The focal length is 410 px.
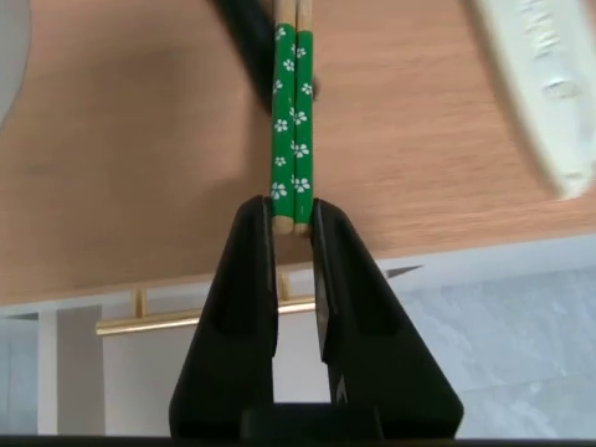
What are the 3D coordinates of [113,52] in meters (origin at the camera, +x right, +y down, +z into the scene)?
(-0.080, -0.074, 0.169)

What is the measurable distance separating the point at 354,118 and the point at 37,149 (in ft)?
0.429

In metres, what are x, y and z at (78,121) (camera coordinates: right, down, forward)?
(-0.090, -0.042, 0.159)

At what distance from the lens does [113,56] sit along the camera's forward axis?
0.169 meters

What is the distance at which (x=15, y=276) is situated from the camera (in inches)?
5.55

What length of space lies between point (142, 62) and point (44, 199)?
71 mm

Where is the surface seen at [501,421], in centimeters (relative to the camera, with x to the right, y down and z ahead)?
(41.9, 41.1, 88.1)

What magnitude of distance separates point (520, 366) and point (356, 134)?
35.93 inches

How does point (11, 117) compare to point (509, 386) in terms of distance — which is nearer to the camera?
point (11, 117)

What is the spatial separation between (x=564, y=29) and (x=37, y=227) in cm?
24.5

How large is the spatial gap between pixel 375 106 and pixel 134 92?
10.3 cm

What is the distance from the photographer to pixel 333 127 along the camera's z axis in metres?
0.174

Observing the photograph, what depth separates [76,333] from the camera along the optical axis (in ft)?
1.319

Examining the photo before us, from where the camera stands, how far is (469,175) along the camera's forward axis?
178 millimetres

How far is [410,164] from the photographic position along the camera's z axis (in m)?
0.175

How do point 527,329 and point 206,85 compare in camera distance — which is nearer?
point 206,85

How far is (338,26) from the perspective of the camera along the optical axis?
18.9 centimetres

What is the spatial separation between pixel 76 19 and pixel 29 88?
38 millimetres

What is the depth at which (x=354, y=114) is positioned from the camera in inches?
6.97

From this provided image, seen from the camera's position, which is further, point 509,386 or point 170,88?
point 509,386

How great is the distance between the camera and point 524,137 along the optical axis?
18.3cm
